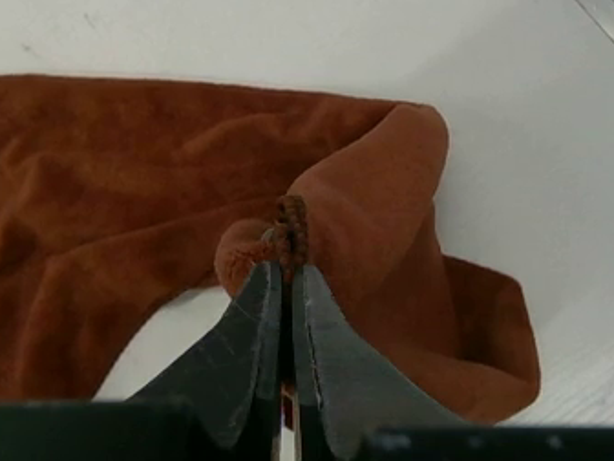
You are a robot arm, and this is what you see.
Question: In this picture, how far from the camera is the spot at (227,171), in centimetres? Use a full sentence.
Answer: The distance between the lens and the spot at (227,171) is 38.3 centimetres.

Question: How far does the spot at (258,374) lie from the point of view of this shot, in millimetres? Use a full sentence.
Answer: From the viewpoint of this photo, the spot at (258,374) is 90 millimetres away.

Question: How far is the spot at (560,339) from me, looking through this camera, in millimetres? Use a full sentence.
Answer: In this image, the depth of the spot at (560,339) is roughly 356 millimetres.

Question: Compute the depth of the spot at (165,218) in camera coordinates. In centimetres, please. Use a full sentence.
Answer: Looking through the camera, the spot at (165,218) is about 38.5 centimetres away.

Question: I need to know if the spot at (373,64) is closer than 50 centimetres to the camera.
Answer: Yes.

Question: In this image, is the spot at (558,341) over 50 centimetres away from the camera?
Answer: No.

